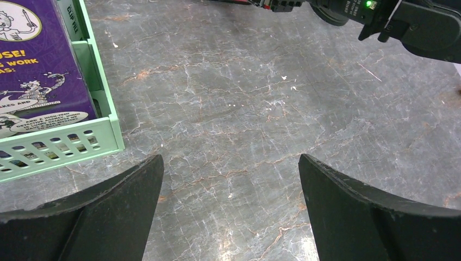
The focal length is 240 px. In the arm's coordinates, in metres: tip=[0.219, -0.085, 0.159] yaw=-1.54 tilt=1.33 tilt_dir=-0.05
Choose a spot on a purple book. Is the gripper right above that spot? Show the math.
Purple book: at (45, 98)
Spot straight below the gripper: (189, 197)
Error right in the picture ~ -0.123 m
Error up in the picture ~ 0.041 m
Picture right, in the arm's axes = (cos(yaw), sin(yaw)) = (cos(-1.54), sin(-1.54)) = (0.031, -1.000)
Picture up, in the arm's axes = (-sin(yaw), cos(yaw)) = (1.000, 0.031)
Move = error right * picture right + error up * picture up = -0.123 * (0.031, -1.000) + 0.041 * (1.000, 0.031) = (0.037, 0.124) m
Goal = tip + move = (0.219, -0.085) + (0.037, 0.124) = (0.256, 0.039) m
Distance to move = sqrt(0.037**2 + 0.124**2) = 0.129 m
Lined up (within 0.02 m)? 0.129 >= 0.02, so no
